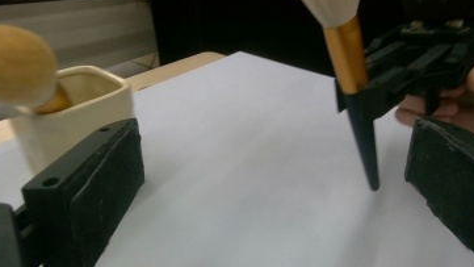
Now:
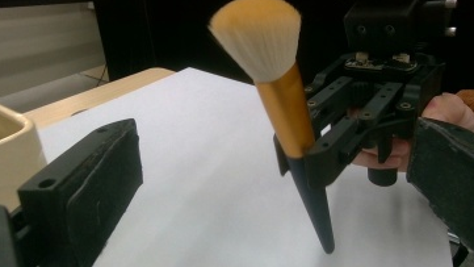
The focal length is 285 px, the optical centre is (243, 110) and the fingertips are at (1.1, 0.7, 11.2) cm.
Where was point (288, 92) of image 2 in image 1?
[349, 37]
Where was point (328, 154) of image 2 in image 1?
[379, 91]
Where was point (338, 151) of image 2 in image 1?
[387, 90]
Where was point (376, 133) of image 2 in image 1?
[422, 82]
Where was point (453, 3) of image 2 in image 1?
out of view
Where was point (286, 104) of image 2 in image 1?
[347, 47]
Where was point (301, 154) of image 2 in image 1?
[356, 90]
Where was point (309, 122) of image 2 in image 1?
[364, 69]
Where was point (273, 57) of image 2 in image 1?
[340, 5]
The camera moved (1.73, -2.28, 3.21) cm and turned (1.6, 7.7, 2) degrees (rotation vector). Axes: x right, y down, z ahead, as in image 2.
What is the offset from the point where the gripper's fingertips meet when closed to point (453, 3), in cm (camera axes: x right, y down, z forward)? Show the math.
Match in image 1: out of view, so can't triangulate
Estimated depth ≈ 16.5 cm
Right of the camera = (x − centre x) × depth / focal length = (453 − 243) × 16.5 / 285 = 12.2 cm
Down from the camera = (y − centre y) × depth / focal length = (3 − 110) × 16.5 / 285 = -6.2 cm
From the fingertips = (right, down, depth) − fingertips = (12.2, -6.2, 16.5) − (1.1, 0.7, 11.2) = (11.1, -6.9, 5.3) cm
Is that point where the fingertips would close? no
